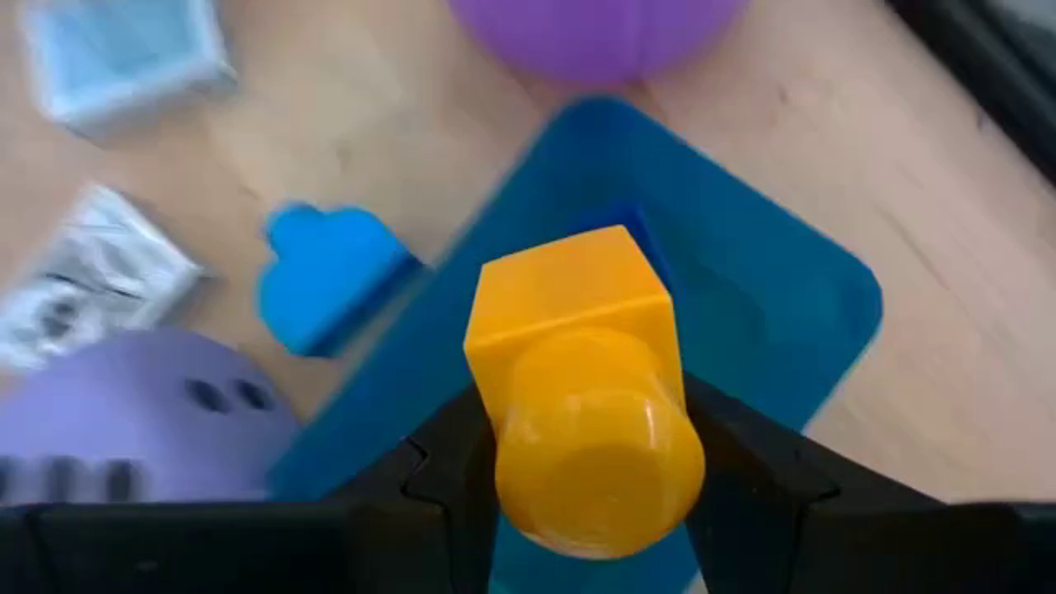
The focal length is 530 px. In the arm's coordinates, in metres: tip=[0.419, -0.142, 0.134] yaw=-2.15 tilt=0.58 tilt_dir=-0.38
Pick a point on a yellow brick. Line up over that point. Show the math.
Yellow brick: pixel (581, 405)
Where the gripper would land: (582, 390)
Offset right in the picture ≈ 0.001 m
Offset up in the picture ≈ -0.003 m
Picture right, in the arm's axes = (cos(yaw), sin(yaw)) = (cos(-2.15), sin(-2.15)) = (-0.547, -0.837)
Picture up, in the arm's axes = (-sin(yaw), cos(yaw)) = (0.837, -0.547)
Move = offset right * picture right + offset up * picture up = 0.001 * (-0.547, -0.837) + (-0.003) * (0.837, -0.547) = (-0.003, 0.001) m
New position = tip + move = (0.419, -0.142) + (-0.003, 0.001) = (0.416, -0.141) m
Distance to move = sqrt((-0.003)^2 + 0.001^2) = 0.003 m
Lined up to begin with (within 0.02 m)? 0.003 < 0.02, so yes
